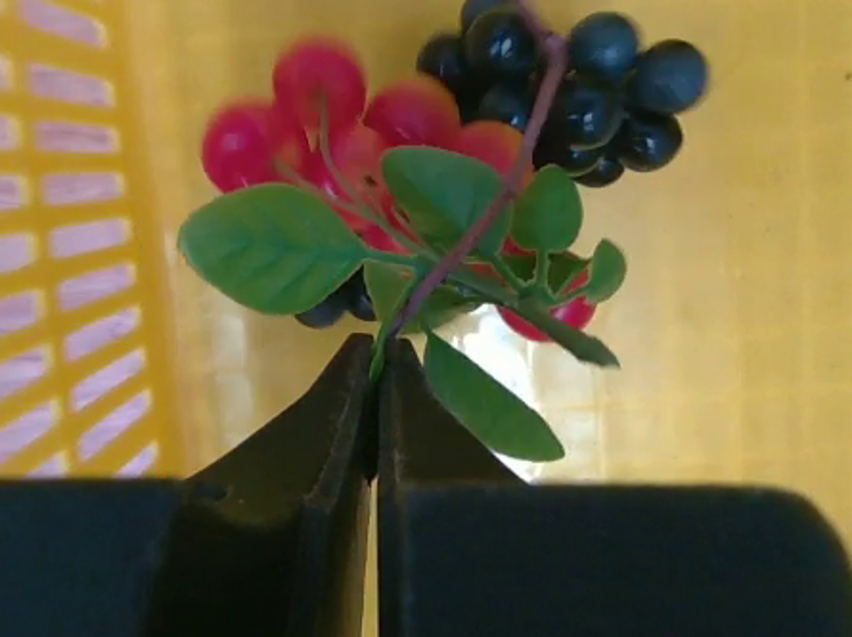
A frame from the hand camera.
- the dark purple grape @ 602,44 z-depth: 8.0 inches.
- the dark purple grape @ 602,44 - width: 0.8 inches.
